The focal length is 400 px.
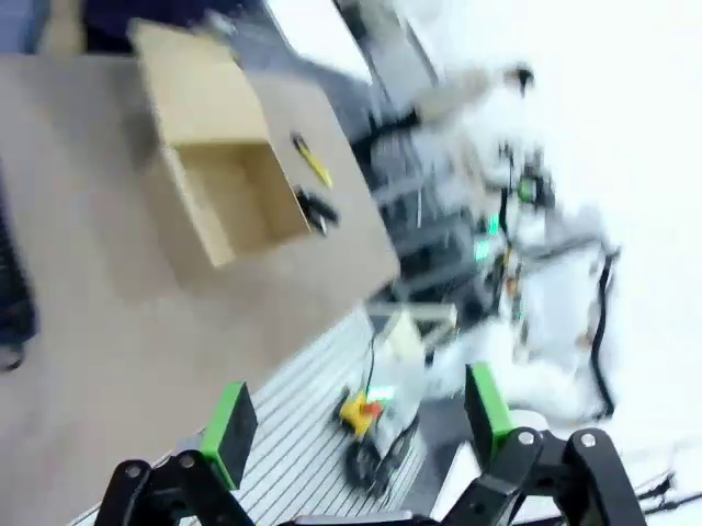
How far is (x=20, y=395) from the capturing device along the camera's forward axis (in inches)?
11.85

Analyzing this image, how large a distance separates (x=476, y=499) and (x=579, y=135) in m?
4.256

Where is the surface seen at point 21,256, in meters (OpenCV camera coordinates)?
(-0.379, -0.014, 0.345)

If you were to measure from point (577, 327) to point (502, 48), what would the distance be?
9.450 feet

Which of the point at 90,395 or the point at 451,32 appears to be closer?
the point at 90,395

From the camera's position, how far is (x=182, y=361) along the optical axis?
1.645ft

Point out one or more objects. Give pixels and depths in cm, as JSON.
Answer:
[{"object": "box", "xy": [196, 93], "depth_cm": 53.6}]

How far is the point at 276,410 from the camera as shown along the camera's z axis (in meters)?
0.779

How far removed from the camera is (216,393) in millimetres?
528

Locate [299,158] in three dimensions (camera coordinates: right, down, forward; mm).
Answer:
(-118, -254, 887)

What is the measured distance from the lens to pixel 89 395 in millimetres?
374

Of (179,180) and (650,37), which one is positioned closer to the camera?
(179,180)

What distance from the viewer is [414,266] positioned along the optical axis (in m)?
2.979

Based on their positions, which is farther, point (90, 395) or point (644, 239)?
point (644, 239)

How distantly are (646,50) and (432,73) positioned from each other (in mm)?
2281

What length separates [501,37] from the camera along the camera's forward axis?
3397mm

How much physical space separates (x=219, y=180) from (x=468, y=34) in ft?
12.994

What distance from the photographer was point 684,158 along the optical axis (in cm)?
286.9
